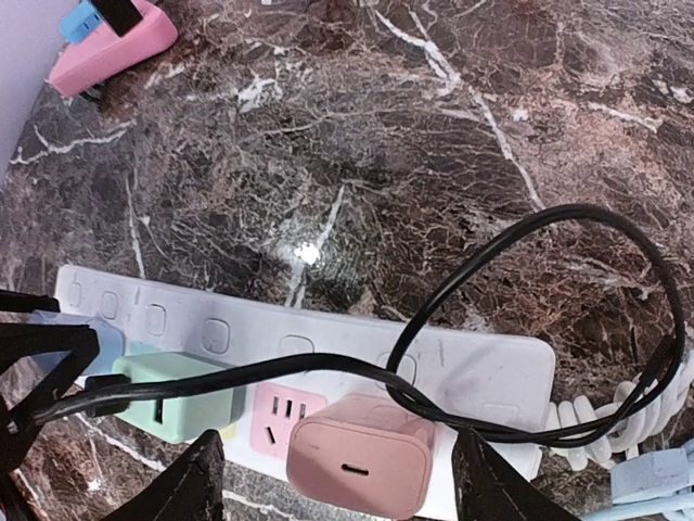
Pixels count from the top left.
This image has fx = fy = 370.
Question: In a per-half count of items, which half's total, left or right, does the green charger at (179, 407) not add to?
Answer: right

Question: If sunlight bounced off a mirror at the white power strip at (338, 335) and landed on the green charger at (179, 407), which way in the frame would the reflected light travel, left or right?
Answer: left

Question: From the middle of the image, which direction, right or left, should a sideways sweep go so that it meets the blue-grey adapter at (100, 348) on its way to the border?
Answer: left

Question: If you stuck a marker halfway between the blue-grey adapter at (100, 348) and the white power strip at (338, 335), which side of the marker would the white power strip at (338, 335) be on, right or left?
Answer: right

